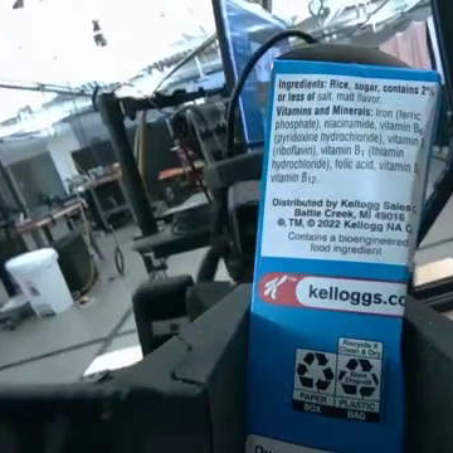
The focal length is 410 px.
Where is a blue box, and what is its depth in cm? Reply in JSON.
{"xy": [351, 125], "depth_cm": 8.6}
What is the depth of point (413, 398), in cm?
7.9
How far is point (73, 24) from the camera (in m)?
4.551
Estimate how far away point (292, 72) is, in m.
0.088
